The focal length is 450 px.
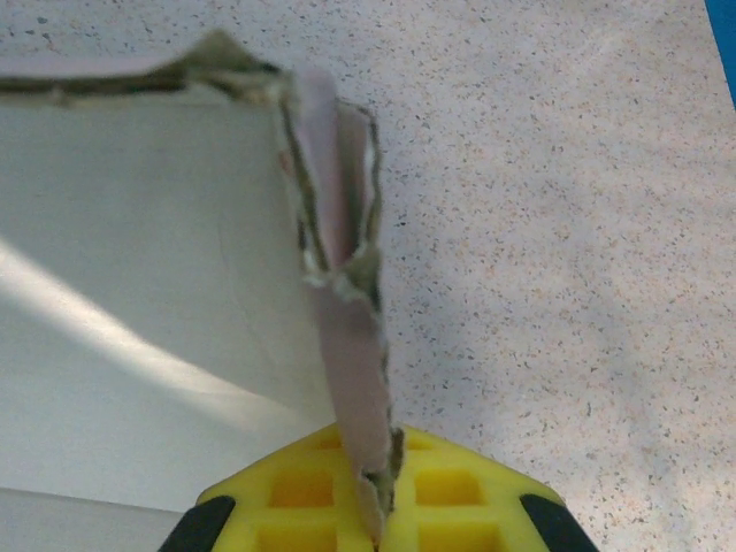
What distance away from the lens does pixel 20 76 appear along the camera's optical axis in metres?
0.213

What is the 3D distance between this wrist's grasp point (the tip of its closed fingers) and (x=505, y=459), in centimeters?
17.0

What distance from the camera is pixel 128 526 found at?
18.2 centimetres

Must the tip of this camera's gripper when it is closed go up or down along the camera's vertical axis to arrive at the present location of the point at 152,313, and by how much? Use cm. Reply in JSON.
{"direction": "up", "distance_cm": 2.0}

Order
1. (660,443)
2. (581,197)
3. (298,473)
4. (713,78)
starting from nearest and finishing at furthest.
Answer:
(298,473)
(660,443)
(581,197)
(713,78)

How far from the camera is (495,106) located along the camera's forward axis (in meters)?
0.298

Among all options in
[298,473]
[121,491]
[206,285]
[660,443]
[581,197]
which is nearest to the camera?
[298,473]

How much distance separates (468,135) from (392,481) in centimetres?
25.6

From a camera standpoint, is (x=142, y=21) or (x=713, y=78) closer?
(x=142, y=21)

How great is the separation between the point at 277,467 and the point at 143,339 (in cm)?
15.3

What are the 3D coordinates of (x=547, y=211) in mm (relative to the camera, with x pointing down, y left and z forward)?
(-45, -115, 288)

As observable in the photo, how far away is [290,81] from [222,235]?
103 millimetres

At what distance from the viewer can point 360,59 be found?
275 mm

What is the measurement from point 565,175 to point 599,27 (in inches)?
5.96

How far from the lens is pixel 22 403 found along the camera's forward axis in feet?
0.590

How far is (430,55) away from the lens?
0.959 ft

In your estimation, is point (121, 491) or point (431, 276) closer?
point (121, 491)

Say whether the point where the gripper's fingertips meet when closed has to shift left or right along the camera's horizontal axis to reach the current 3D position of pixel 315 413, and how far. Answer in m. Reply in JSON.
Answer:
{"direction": "left", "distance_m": 0.027}

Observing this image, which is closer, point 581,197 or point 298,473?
point 298,473

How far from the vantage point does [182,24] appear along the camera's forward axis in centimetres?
24.4

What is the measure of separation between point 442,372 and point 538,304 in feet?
0.253

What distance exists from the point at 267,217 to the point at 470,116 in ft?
0.487

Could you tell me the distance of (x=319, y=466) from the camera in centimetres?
7.3

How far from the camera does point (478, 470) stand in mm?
70

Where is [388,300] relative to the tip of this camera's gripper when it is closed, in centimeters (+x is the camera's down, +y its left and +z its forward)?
(-2.4, -0.8, 14.6)

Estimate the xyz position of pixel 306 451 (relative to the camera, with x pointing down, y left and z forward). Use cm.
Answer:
(2.9, 1.1, 7.8)

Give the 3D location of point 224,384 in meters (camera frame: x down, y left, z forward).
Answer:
(0.048, 0.066, 0.206)
